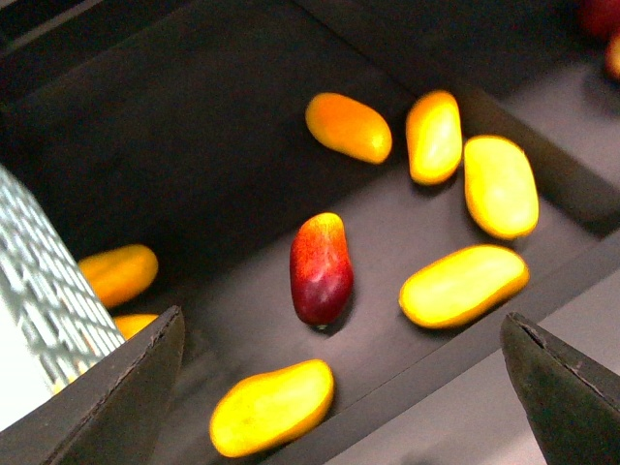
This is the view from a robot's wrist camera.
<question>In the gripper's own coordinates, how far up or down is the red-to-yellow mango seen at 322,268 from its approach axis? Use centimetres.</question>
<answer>14 cm down</answer>
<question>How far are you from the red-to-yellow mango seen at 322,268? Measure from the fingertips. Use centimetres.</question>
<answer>26 cm</answer>
